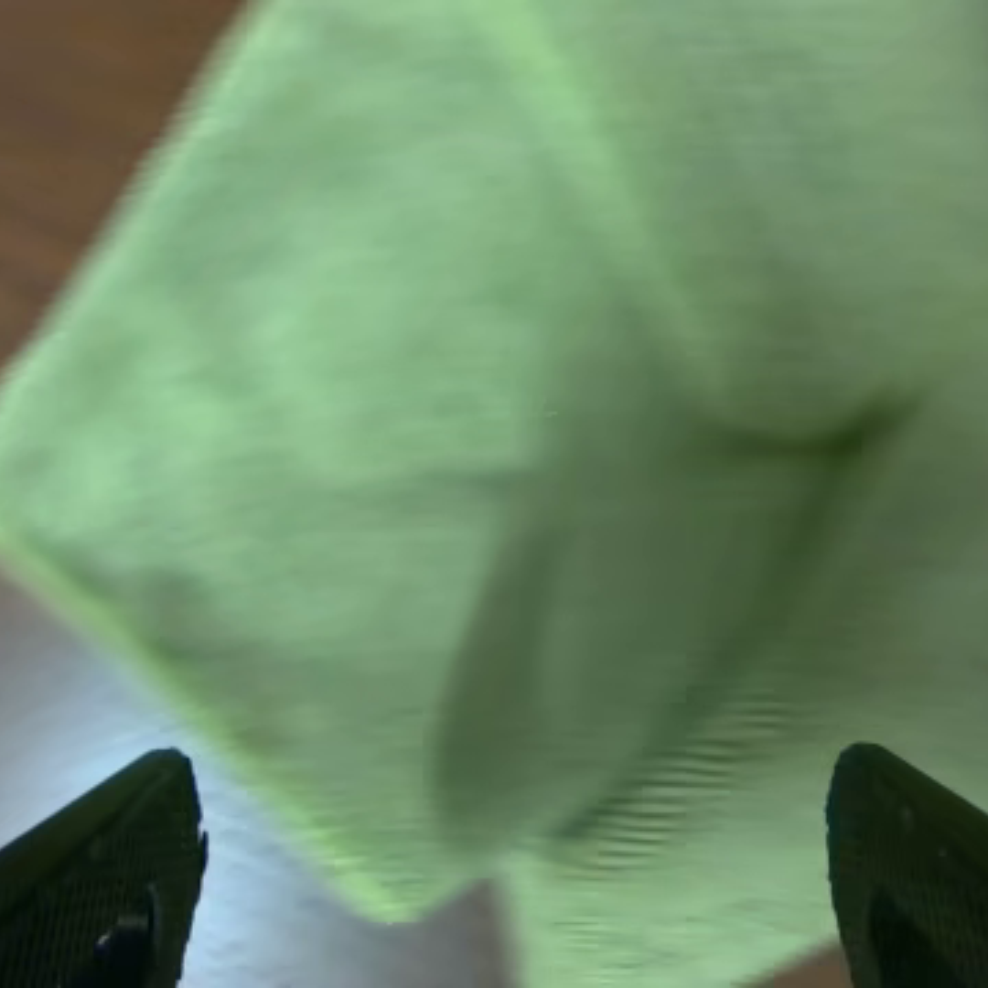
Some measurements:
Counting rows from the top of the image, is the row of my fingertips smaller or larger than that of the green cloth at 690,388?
larger
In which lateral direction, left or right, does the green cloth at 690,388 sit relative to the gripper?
right
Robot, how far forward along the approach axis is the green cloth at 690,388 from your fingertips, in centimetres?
8.8cm
